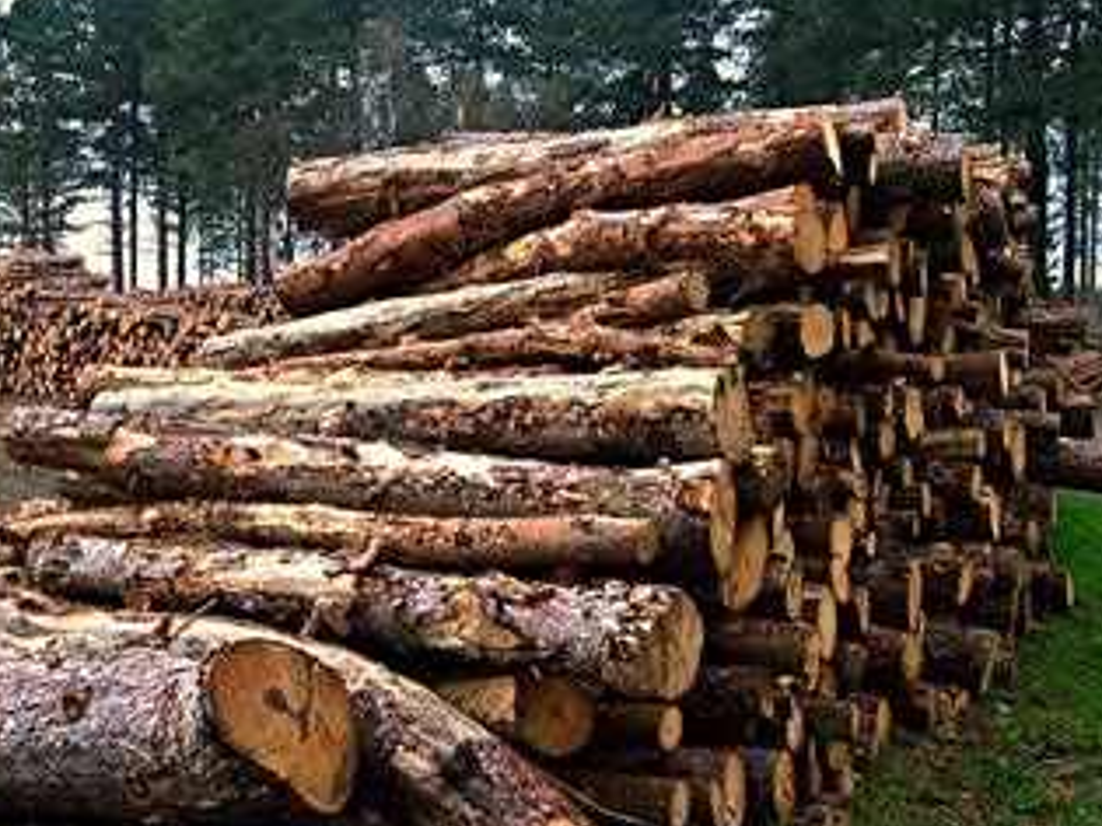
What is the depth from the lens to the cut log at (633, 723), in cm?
471.9
